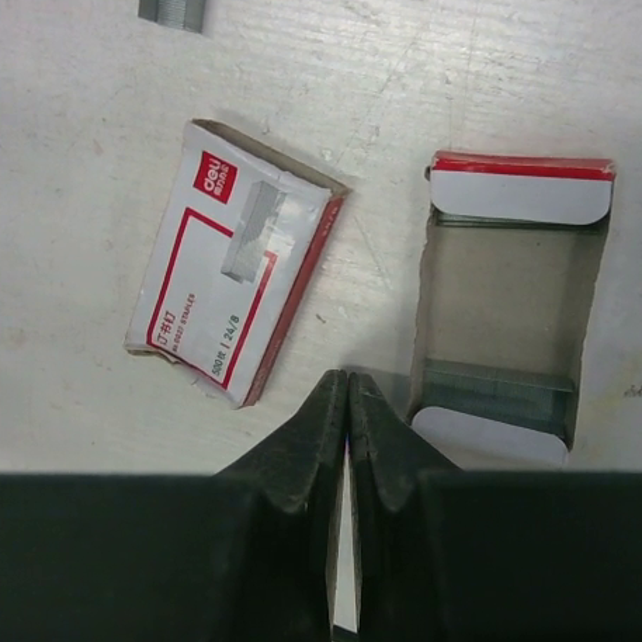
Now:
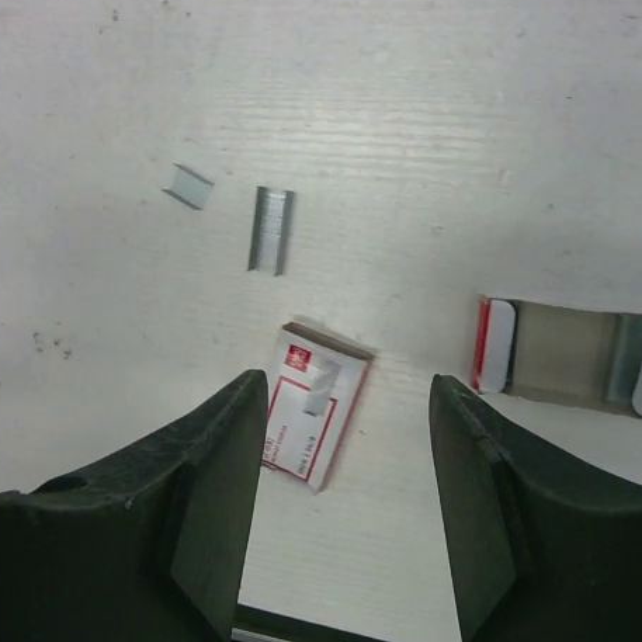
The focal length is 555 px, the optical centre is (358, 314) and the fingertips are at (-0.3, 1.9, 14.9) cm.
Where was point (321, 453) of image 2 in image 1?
[247, 343]
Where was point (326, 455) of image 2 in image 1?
[257, 349]
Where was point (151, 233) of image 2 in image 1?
out of view
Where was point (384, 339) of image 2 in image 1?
[367, 159]
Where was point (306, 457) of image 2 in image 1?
[225, 348]
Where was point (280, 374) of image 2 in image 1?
[186, 205]
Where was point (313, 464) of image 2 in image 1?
[236, 360]
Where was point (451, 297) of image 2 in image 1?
[489, 95]
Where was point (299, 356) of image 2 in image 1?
[218, 174]
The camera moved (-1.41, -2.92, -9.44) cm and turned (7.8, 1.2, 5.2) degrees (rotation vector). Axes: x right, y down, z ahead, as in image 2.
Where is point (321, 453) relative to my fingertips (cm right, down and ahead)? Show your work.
Match in image 1: (247, 343)
Lens distortion: small
Without the rotation = (247, 343) rotated by (-7.8, -1.2, -5.2) degrees = (239, 431)
Disparity in x = 239 - 321 = -82 px
Pixels from centre = 239 - 358 = -119 px
Depth = (focal length · move right - pixels from centre · move ahead) / disparity = (555 · (-1.41) - (-119) · (-9.44)) / (-82) = (-782.55 - 1123.36) / (-82) = -1905.91 / (-82) = 23.2 cm
Right of the camera = (x - centre x) · depth / focal length = (321 - 358) · 23.2 / 555 = -1.5 cm
Down from the camera = (y - centre y) · depth / focal length = (453 - 314) · 23.2 / 555 = 5.8 cm
Offset = (right, down, depth) - fingertips = (-1.5, 5.8, 23.2) - (-0.3, 1.9, 14.9) = (-1.2, 3.9, 8.3) cm
Between the fingers? no
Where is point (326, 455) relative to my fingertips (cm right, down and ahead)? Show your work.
Match in image 1: (257, 349)
Lens distortion: small
Without the rotation = (257, 349) rotated by (-7.8, -1.2, -5.2) degrees = (250, 436)
Disparity in x = 250 - 326 = -76 px
Pixels from centre = 250 - 358 = -108 px
Depth = (focal length · move right - pixels from centre · move ahead) / disparity = (555 · (-1.41) - (-108) · (-9.44)) / (-76) = (-782.55 - 1019.52) / (-76) = -1802.07 / (-76) = 23.7 cm
Right of the camera = (x - centre x) · depth / focal length = (326 - 358) · 23.7 / 555 = -1.4 cm
Down from the camera = (y - centre y) · depth / focal length = (455 - 314) · 23.7 / 555 = 6.0 cm
Offset = (right, down, depth) - fingertips = (-1.4, 6.0, 23.7) - (-0.3, 1.9, 14.9) = (-1.1, 4.1, 8.8) cm
Between the fingers? no
